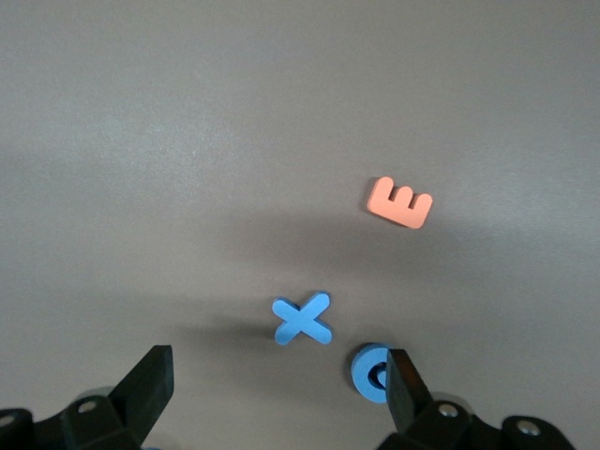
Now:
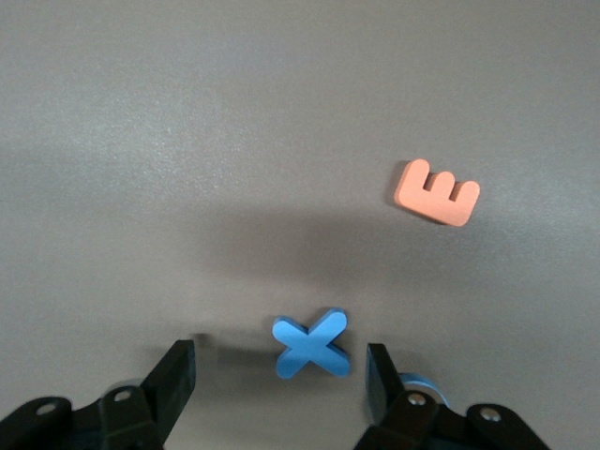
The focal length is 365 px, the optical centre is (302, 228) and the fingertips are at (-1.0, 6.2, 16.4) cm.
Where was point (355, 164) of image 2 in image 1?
[337, 179]
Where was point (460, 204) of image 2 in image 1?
[417, 211]
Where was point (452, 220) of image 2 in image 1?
[411, 224]
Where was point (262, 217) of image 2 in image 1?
[264, 219]
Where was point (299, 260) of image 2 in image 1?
[293, 253]
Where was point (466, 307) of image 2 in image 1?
[424, 292]
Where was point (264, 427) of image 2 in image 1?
[265, 382]
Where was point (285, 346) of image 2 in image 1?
[282, 320]
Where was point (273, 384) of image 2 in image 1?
[271, 349]
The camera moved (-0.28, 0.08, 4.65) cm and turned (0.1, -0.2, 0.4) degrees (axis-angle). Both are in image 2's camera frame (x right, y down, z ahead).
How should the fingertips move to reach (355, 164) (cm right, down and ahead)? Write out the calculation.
Match in image 1: (337, 179)
Lens distortion: small
With the camera's turn undone = (337, 179) rotated by (-0.1, 0.2, -0.4) degrees = (338, 179)
Parallax in x = 338 − 355 = -17 px
Pixels from centre = 338 − 302 = 36 px
Depth = (focal length × move right − pixels from centre × move ahead) ÷ parallax = (365 × (-0.28) − 36 × 4.65) ÷ (-17) = (-102.2 − 167.4) ÷ (-17) = -269.6 ÷ (-17) = 15.9 cm
Right of the camera = (x − centre x) × depth ÷ focal length = (355 − 302) × 15.9 ÷ 365 = 2.3 cm
Down from the camera = (y − centre y) × depth ÷ focal length = (164 − 228) × 15.9 ÷ 365 = -2.8 cm
From the fingertips = (right, down, depth) − fingertips = (2.3, -2.8, 15.9) − (-1.0, 6.2, 16.4) = (3.3, -9.0, -0.5) cm
If I closed now, would that point be between the fingertips? no
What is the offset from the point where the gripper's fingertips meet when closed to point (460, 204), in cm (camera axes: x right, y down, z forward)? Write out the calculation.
Match in image 1: (417, 211)
Lens distortion: small
With the camera's turn undone = (417, 211) rotated by (-0.1, 0.2, -0.4) degrees = (418, 211)
Parallax in x = 418 − 460 = -42 px
Pixels from centre = 418 − 302 = 116 px
Depth = (focal length × move right − pixels from centre × move ahead) ÷ parallax = (365 × (-0.28) − 116 × 4.65) ÷ (-42) = (-102.2 − 539.4) ÷ (-42) = -641.6 ÷ (-42) = 15.3 cm
Right of the camera = (x − centre x) × depth ÷ focal length = (460 − 302) × 15.3 ÷ 365 = 6.6 cm
Down from the camera = (y − centre y) × depth ÷ focal length = (204 − 228) × 15.3 ÷ 365 = -1.0 cm
From the fingertips = (right, down, depth) − fingertips = (6.6, -1.0, 15.3) − (-1.0, 6.2, 16.4) = (7.6, -7.2, -1.1) cm
If I closed now, would that point be between the fingertips? no
